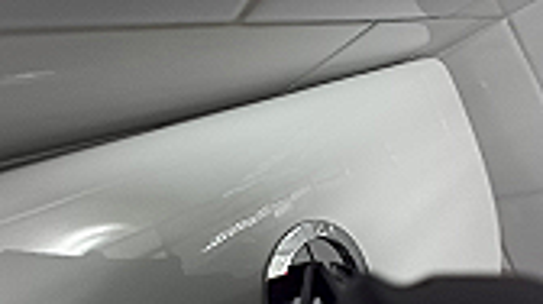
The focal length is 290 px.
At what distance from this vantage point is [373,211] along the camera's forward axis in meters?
0.16

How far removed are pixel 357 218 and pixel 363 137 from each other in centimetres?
4.9

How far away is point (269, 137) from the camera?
13.5 cm

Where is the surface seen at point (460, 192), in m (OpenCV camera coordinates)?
(0.139, 0.023, 0.208)

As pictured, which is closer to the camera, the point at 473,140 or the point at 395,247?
the point at 395,247

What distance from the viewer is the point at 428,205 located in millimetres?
184

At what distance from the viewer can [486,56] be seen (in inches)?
10.22

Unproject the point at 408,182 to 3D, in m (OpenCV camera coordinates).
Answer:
(0.088, 0.014, 0.180)

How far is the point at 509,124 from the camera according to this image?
10.32 inches

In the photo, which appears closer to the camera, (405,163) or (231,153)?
(231,153)

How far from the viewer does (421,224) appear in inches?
6.92

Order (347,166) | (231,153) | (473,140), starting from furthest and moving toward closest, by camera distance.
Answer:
(473,140) → (347,166) → (231,153)

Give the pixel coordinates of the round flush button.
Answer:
[311,244]

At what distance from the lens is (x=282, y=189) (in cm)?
13.2

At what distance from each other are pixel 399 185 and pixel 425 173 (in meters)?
0.03

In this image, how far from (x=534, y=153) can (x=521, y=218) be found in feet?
0.21

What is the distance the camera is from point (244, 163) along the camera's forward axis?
128 millimetres

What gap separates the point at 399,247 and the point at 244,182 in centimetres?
9.8
